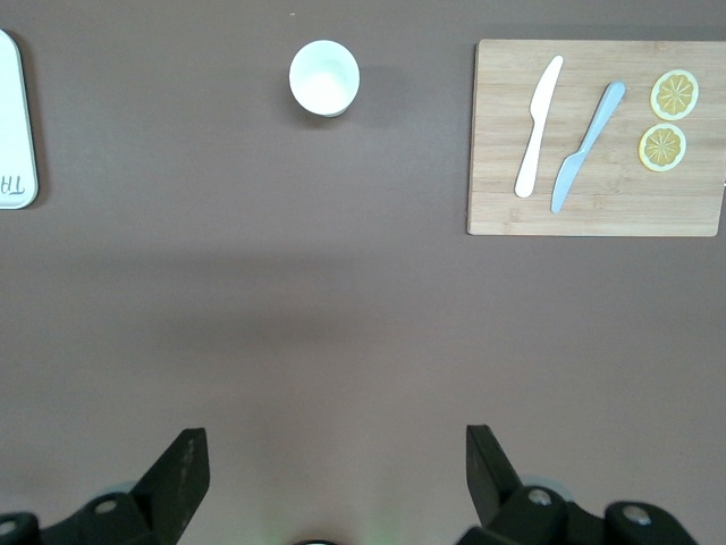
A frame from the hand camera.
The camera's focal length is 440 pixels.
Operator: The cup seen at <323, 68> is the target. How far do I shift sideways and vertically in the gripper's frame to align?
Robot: Go 1.3 in left and 9.9 in up.
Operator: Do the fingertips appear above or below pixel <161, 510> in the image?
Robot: In the image, the fingertips are above pixel <161, 510>.
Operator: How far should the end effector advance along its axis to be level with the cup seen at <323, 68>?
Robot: The cup seen at <323, 68>: 14.2 in.
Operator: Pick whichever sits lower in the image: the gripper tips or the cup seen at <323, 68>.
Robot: The gripper tips are lower in the image.
